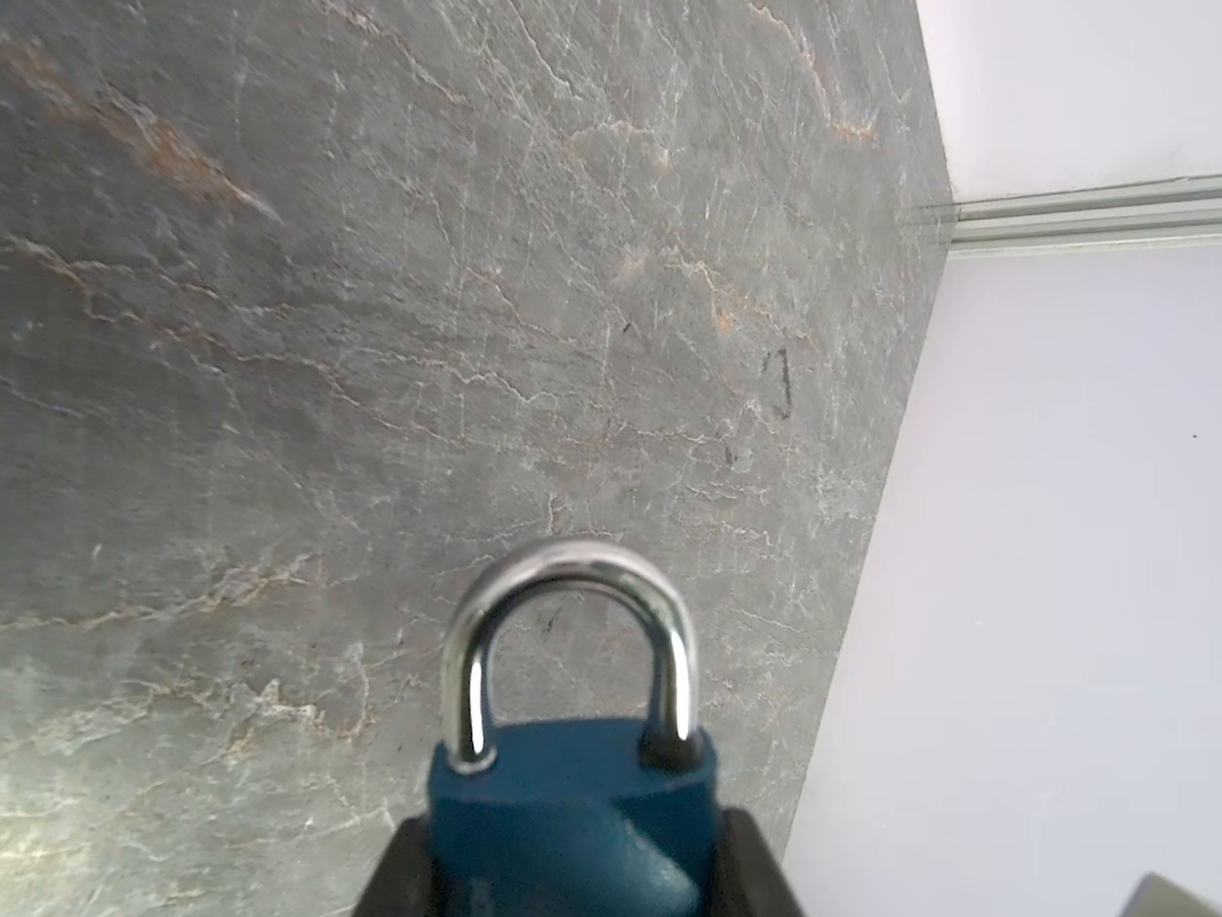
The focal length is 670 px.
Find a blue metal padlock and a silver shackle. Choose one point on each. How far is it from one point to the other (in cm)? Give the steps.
Blue metal padlock: at (577, 826), depth ~ 7.9 cm
Silver shackle: at (570, 564), depth ~ 7.9 cm
Difference in the image plane ~ 2.9 cm
Depth difference = 7.9 - 7.9 = 0.0 cm
Total distance = sqrt(difference in the image plane**2 + depth difference**2) = sqrt(2.9**2 + 0.0**2) = 2.9 cm
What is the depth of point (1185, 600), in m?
0.47
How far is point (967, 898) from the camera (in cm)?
47.3
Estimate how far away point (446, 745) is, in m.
0.09
